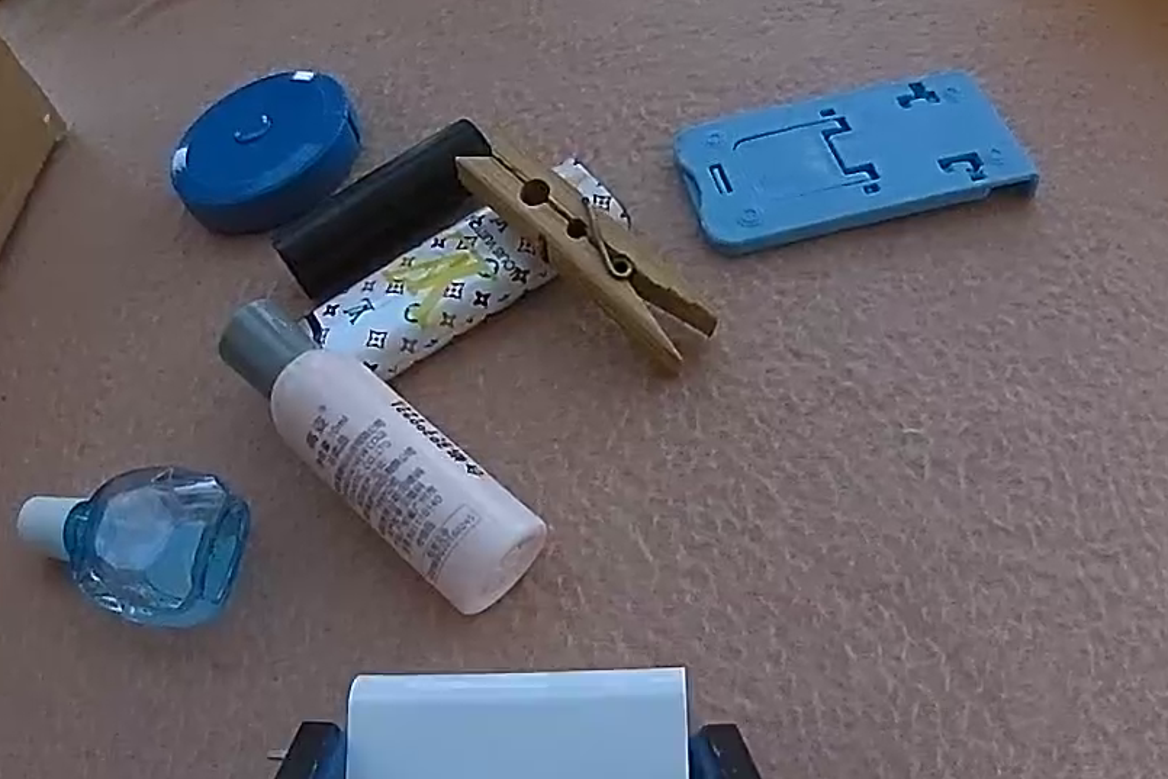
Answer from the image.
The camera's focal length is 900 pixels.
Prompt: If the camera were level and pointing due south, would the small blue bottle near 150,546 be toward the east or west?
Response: East.

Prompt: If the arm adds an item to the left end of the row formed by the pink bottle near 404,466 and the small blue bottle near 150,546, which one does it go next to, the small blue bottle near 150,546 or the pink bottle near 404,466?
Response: The small blue bottle.

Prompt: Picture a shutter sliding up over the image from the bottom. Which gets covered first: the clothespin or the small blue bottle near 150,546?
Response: The small blue bottle.

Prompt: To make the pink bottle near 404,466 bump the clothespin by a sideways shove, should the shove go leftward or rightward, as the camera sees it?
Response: Rightward.

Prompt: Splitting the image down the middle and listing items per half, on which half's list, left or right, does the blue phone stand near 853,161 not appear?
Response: Left.

